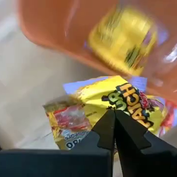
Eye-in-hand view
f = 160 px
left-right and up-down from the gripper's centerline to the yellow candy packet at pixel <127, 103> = right: 10 millimeters; up: 3 millimeters
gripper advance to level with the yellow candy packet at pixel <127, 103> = 15 millimeters
